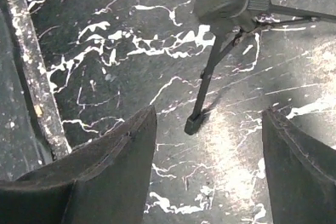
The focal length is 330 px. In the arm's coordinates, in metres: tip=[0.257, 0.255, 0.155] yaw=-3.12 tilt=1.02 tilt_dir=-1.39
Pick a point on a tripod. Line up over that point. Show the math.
Tripod: pixel (228, 8)
Where the gripper would land: (252, 115)
Error right in the image ≈ 0.011 m, after correcting for the viewing angle (in raw pixels, the point is left of the landing spot)
Error up in the image ≈ 0.047 m
Image right, in the arm's axes = (cos(yaw), sin(yaw)) = (cos(-3.12), sin(-3.12)) = (-1.000, -0.022)
Image up, in the arm's axes = (-sin(yaw), cos(yaw)) = (0.022, -1.000)
Move = error right * image right + error up * image up = 0.011 * (-1.000, -0.022) + 0.047 * (0.022, -1.000) = (-0.010, -0.047) m
New position = tip + move = (0.257, 0.255) + (-0.010, -0.047) = (0.247, 0.208) m
Length of the move = sqrt((-0.010)^2 + (-0.047)^2) = 0.048 m
Lined up already (within 0.02 m)? 0.048 >= 0.02, so no
